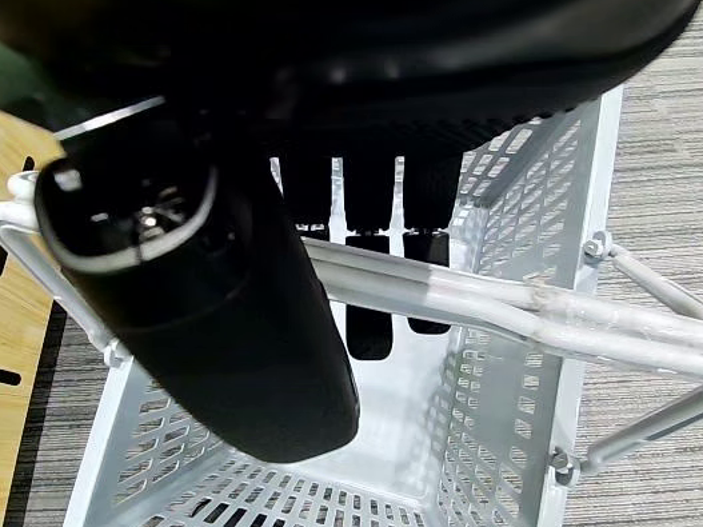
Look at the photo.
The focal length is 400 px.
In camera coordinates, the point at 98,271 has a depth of 2.1 inches.
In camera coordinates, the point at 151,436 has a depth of 10.7 inches.
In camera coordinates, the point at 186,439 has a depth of 11.8 inches.
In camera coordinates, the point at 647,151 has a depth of 31.0 inches.
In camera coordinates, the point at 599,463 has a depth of 8.0 inches.
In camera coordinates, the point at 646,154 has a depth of 30.9 inches.
